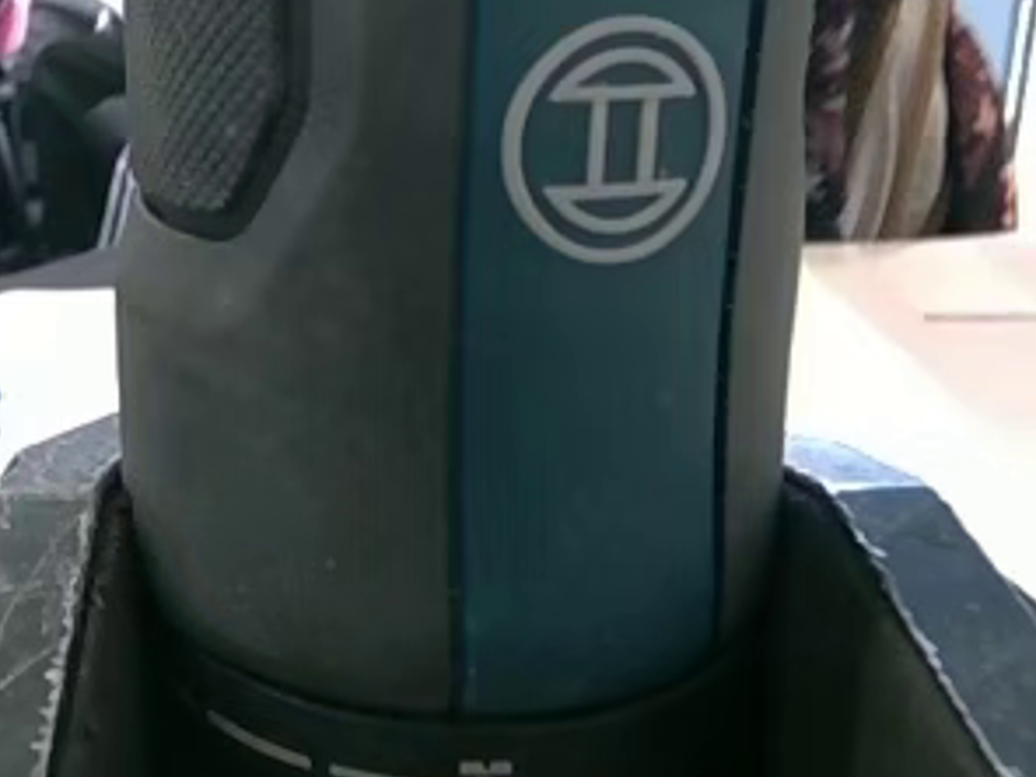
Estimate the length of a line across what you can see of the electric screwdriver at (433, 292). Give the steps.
Real size ≈ 3.5 cm
Opposite edges: (120, 292), (792, 292)
Size in pixels = 792 - 120 = 672 px
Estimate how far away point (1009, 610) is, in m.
0.067
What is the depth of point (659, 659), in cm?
7.2
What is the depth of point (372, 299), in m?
0.064
